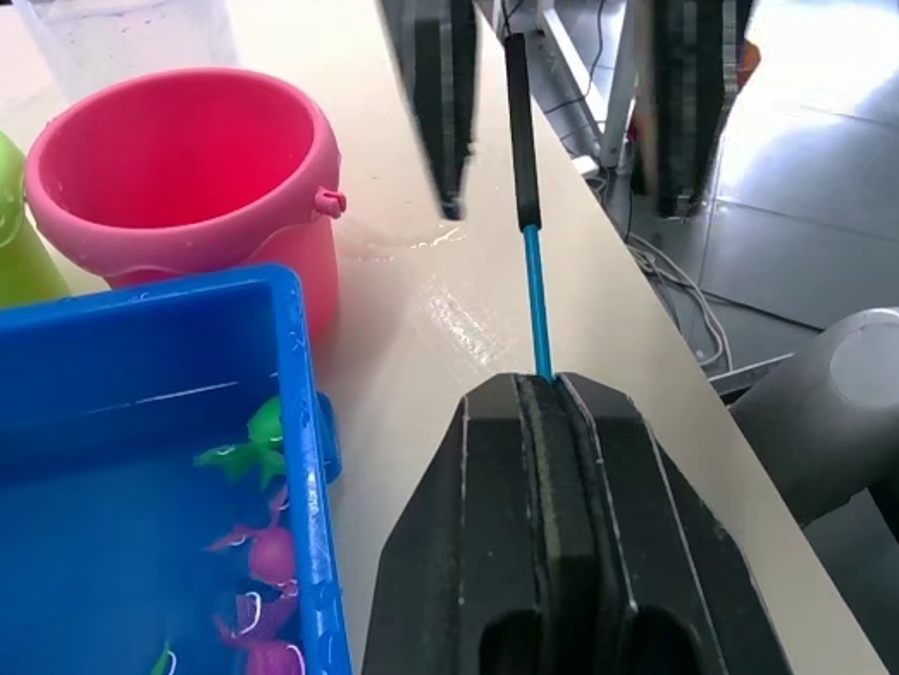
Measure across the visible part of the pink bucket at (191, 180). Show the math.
True span ≈ 12.2 cm
Endpoints: (35, 143), (335, 216)
Apparent span = sqrt((335 - 35)^2 + (216 - 143)^2) = 309 px
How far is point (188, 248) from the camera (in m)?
0.248
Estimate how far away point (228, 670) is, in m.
0.220
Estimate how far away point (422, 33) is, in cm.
11.1
